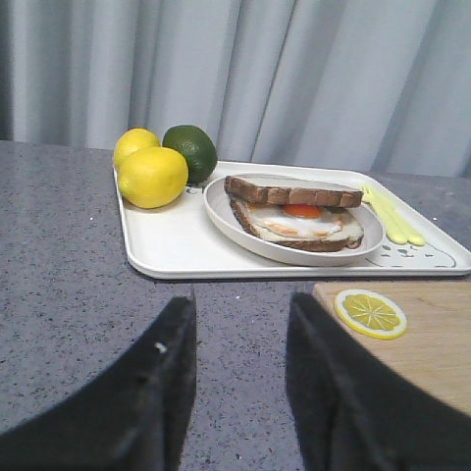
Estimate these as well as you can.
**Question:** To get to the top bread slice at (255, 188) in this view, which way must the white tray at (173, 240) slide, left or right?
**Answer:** right

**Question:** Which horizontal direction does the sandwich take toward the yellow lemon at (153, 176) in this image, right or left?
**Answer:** left

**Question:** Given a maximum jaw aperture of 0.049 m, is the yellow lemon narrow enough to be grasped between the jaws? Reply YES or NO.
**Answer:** NO

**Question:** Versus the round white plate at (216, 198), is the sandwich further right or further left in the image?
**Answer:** right

